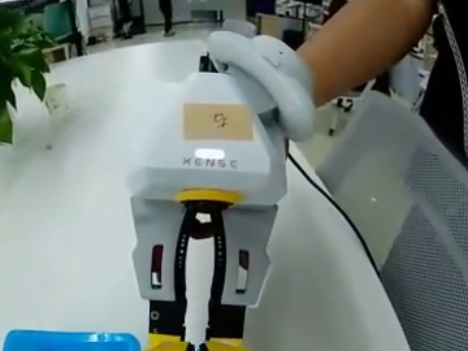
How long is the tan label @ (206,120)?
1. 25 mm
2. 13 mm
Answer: 1
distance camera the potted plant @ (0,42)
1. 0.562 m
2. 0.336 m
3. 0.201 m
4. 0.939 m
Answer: 2
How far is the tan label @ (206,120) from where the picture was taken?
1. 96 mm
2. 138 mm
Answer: 1
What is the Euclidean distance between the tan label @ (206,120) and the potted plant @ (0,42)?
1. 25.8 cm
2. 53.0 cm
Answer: 2
